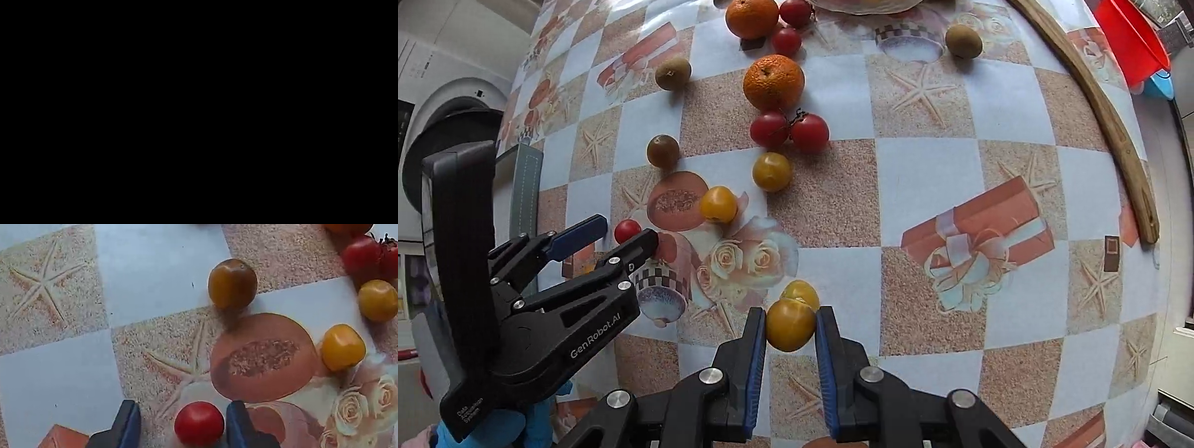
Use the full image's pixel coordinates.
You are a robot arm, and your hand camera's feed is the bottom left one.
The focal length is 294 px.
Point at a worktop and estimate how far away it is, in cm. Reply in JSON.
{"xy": [133, 255], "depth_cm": 14.3}
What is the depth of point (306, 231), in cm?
14.8
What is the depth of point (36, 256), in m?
0.143
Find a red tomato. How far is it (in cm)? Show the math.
Pixel: (198, 423)
Endpoints: (178, 440), (219, 410)
Size in pixels = sqrt((219 - 178)^2 + (440 - 410)^2) = 51 px
Real size: about 2.1 cm
Distance = focal length * real size / size in pixels = 294 * 2.1 / 51 = 12.1 cm
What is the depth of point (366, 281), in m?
0.142
